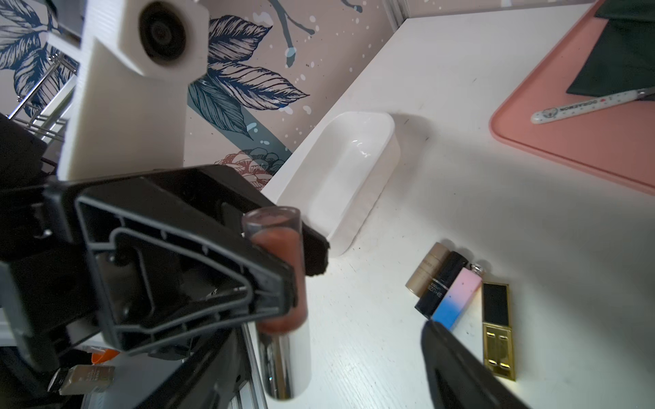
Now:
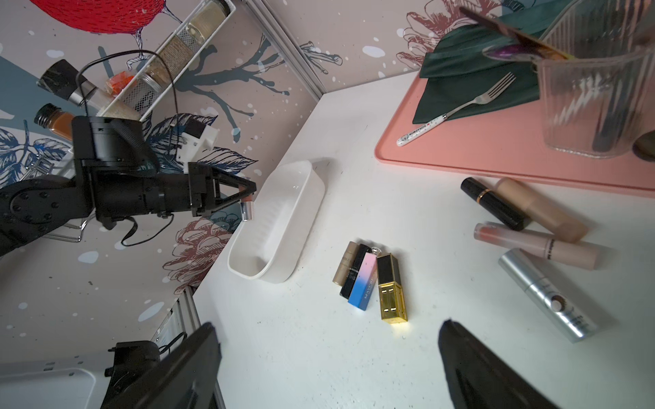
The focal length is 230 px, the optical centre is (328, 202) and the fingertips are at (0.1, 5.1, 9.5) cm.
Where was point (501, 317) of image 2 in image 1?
out of view
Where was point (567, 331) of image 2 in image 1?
out of view
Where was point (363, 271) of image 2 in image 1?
[457, 291]
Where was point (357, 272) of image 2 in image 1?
[445, 288]
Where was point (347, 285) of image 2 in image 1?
[427, 300]
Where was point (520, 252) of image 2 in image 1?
out of view
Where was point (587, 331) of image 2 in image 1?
out of view
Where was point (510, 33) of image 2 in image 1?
out of view
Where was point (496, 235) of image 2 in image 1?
out of view
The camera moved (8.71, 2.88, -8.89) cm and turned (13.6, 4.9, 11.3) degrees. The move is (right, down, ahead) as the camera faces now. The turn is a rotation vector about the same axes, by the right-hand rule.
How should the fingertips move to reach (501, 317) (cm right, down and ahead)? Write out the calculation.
Same point in image 1: out of view, so can't triangulate
Estimated depth ≈ 22.3 cm
Right of the camera ≈ 16.7 cm
Down from the camera ≈ 10.5 cm
From the fingertips = (right, down, depth) - fingertips = (16.7, 10.5, 22.3) - (0.1, 5.1, 9.5) = (16.6, 5.4, 12.8) cm
Between the fingers? no
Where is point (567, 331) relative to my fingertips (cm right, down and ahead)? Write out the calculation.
Same point in image 1: out of view, so can't triangulate
Estimated depth ≈ 18.3 cm
Right of the camera ≈ 19.0 cm
Down from the camera ≈ 9.7 cm
From the fingertips = (right, down, depth) - fingertips = (19.0, 9.7, 18.3) - (0.1, 5.1, 9.5) = (18.9, 4.6, 8.8) cm
Between the fingers? no
